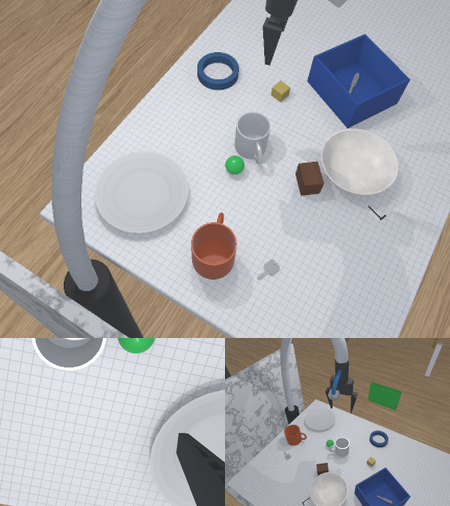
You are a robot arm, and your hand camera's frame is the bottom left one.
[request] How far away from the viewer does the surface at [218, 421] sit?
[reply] Around 0.516 metres.
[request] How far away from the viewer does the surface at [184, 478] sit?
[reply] Around 0.550 metres.
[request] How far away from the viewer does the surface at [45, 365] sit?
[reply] Around 0.463 metres.
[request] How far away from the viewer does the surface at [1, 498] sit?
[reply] Around 0.547 metres.
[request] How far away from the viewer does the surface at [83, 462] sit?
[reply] Around 0.532 metres.
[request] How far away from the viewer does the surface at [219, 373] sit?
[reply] Around 0.490 metres.
